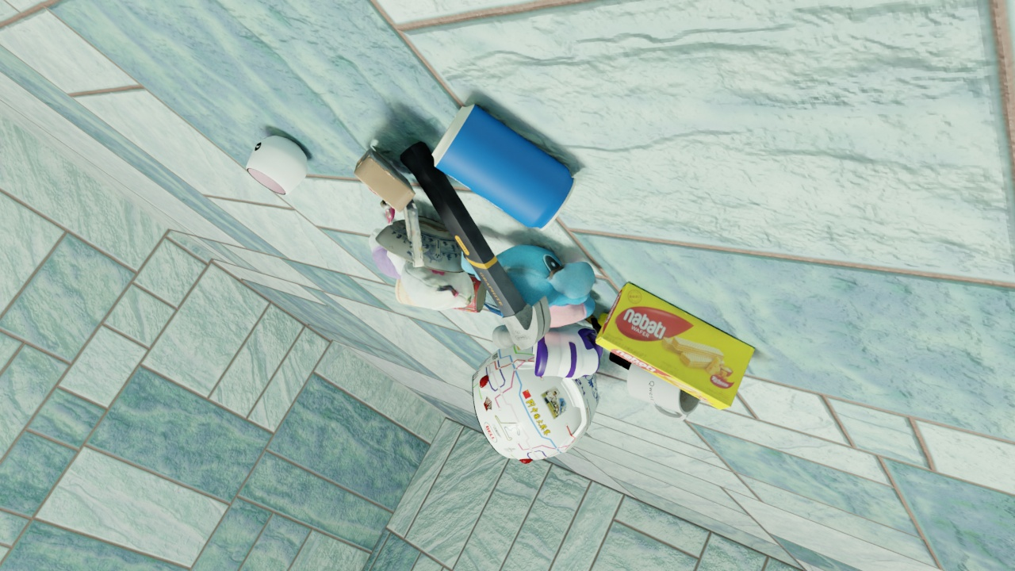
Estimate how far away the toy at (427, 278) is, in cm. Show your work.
Edges: (370, 236), (469, 307)
Real size ≈ 20.6 cm
Size in pixels = √((469 - 370)² + (307 - 236)²) = 122 px
Focal length ≈ 730 px
Distance from the camera = focal length × real size / size in pixels = 730 × 20.6 / 122 = 123.3 cm
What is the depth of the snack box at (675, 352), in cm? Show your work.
Edges: (609, 312), (741, 380)
Real size ≈ 20.8 cm
Size in pixels = √((741 - 609)² + (380 - 312)²) = 148 px
Distance from the camera = focal length × real size / size in pixels = 730 × 20.8 / 148 = 102.6 cm
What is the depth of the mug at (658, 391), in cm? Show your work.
Edges: (627, 371), (695, 409)
Real size ≈ 12.8 cm
Size in pixels = √((695 - 627)² + (409 - 371)²) = 78 px
Distance from the camera = focal length × real size / size in pixels = 730 × 12.8 / 78 = 119.8 cm
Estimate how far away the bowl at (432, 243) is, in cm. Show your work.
Edges: (377, 232), (462, 256)
Real size ≈ 13.9 cm
Size in pixels = √((462 - 377)² + (256 - 232)²) = 88 px
Distance from the camera = focal length × real size / size in pixels = 730 × 13.9 / 88 = 115.3 cm
